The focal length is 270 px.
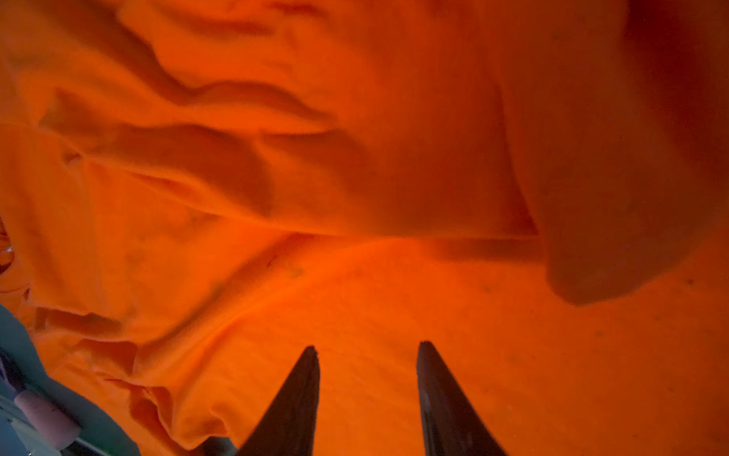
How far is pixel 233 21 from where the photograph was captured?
0.351ft

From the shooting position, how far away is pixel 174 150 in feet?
0.42

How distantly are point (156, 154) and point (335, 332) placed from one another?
127 millimetres

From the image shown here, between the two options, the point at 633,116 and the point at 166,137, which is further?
the point at 166,137

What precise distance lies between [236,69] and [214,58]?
12mm

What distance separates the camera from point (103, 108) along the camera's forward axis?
0.14 meters

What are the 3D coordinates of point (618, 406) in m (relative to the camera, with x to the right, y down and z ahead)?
(0.107, 0.070, 0.118)

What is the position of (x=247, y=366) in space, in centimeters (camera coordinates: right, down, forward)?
(-8.3, 9.1, 19.4)

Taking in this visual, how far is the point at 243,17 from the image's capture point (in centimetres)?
10.5

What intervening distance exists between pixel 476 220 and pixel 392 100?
0.06 meters

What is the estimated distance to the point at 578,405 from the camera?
12.4 centimetres

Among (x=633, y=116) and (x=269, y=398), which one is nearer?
(x=633, y=116)

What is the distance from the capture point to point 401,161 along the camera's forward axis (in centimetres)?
10.8

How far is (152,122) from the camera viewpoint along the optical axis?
0.13 metres

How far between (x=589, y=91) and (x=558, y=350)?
0.317 feet

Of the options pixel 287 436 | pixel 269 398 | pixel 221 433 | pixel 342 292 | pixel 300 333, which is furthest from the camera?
pixel 221 433

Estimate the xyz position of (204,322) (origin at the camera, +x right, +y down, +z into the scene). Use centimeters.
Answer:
(-11.0, 6.0, 18.5)

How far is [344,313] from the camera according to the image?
0.15 metres

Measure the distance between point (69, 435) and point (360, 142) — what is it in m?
0.54

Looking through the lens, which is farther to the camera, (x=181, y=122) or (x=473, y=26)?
(x=181, y=122)

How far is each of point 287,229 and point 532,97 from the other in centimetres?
11.0

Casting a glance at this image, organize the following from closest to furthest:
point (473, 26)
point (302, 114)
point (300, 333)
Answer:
point (473, 26) → point (302, 114) → point (300, 333)

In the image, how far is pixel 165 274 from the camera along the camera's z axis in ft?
0.61
